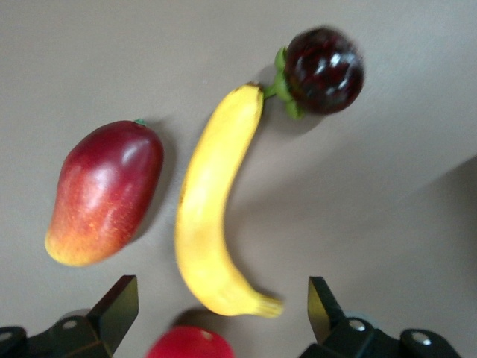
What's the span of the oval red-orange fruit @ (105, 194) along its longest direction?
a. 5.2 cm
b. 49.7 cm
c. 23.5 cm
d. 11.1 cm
d

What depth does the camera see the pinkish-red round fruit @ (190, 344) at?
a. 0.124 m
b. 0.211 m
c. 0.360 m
b

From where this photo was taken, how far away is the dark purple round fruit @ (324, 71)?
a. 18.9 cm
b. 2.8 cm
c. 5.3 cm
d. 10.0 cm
a

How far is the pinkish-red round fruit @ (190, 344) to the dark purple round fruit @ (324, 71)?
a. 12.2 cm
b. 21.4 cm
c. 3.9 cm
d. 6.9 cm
b

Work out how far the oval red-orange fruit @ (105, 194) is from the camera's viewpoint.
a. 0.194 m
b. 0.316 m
a

